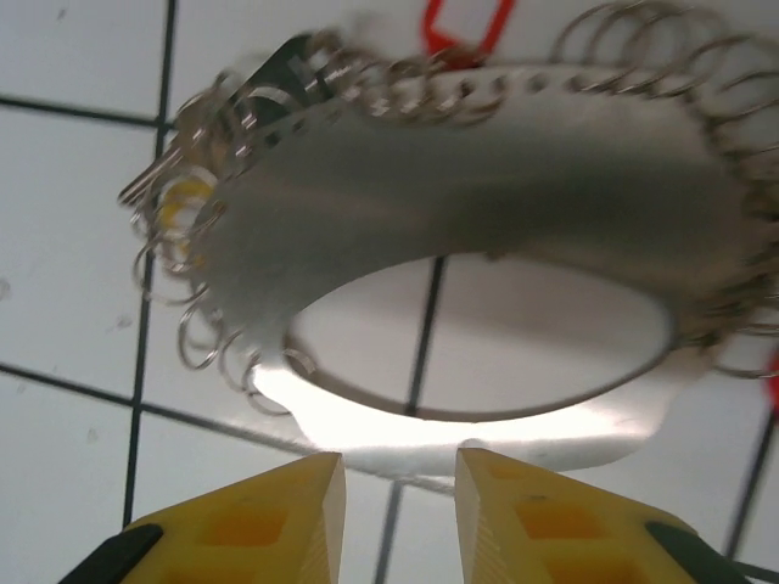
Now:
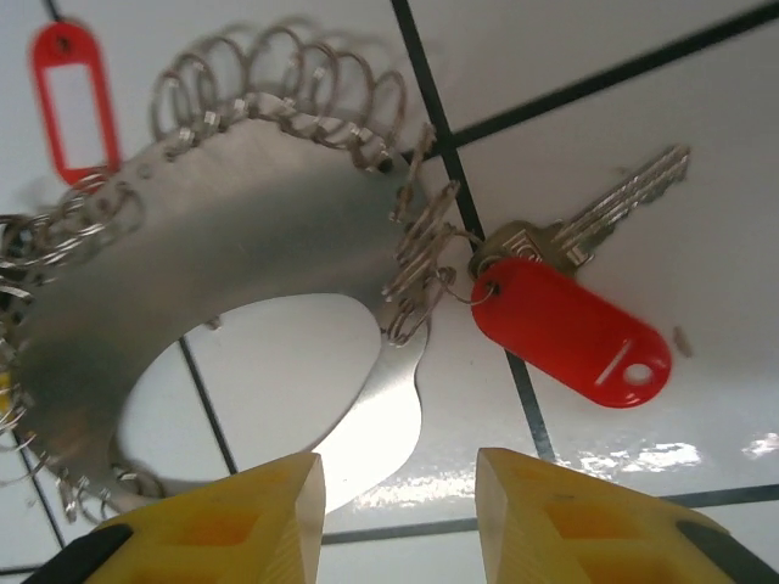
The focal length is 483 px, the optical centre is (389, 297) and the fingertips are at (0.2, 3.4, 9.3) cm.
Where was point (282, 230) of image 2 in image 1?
[639, 215]
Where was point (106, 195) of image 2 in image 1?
[477, 80]
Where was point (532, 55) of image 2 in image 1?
out of view
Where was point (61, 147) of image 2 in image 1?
[441, 4]
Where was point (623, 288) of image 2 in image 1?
out of view
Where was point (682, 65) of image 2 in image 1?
out of view
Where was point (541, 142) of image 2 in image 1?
out of view
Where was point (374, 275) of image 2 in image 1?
[698, 298]
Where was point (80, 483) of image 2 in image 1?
[233, 337]
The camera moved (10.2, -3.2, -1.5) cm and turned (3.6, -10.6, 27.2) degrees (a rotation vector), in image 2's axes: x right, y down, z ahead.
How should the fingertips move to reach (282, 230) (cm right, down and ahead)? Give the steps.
In image 1: (639, 215)
Lens distortion: small
Without the rotation = (639, 215) rotated by (-3.6, 10.6, -27.2) degrees = (689, 101)
Shift in x = 689 - 282 = 407 px
Pixels from centre = 689 - 389 = 300 px
Depth = (focal length * move right - pixels from centre * move ahead) / shift = (483 * 10.2 - 300 * (-1.5)) / 407 = (4926.6 - (-450)) / 407 = 5376.6 / 407 = 13.2 cm
Right of the camera = (x - centre x) * depth / focal length = (282 - 389) * 13.2 / 483 = -2.9 cm
Down from the camera = (y - centre y) * depth / focal length = (230 - 297) * 13.2 / 483 = -1.8 cm
Offset = (right, down, depth) - fingertips = (-2.9, -1.8, 13.2) - (0.2, 3.4, 9.3) = (-3.1, -5.2, 3.9) cm
Would closing now pinch that exact spot? no
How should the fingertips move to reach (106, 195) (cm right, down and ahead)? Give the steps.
In image 1: (477, 80)
Lens distortion: small
Without the rotation = (477, 80) rotated by (-3.6, 10.6, -27.2) degrees = (461, 72)
Shift in x = 461 - 106 = 355 px
Pixels from centre = 461 - 389 = 72 px
Depth = (focal length * move right - pixels from centre * move ahead) / shift = (483 * 10.2 - 72 * (-1.5)) / 355 = (4926.6 - (-108)) / 355 = 5034.6 / 355 = 14.2 cm
Right of the camera = (x - centre x) * depth / focal length = (106 - 389) * 14.2 / 483 = -8.3 cm
Down from the camera = (y - centre y) * depth / focal length = (195 - 297) * 14.2 / 483 = -3.0 cm
Offset = (right, down, depth) - fingertips = (-8.3, -3.0, 14.2) - (0.2, 3.4, 9.3) = (-8.5, -6.4, 4.9) cm
Would closing now pinch that exact spot? no
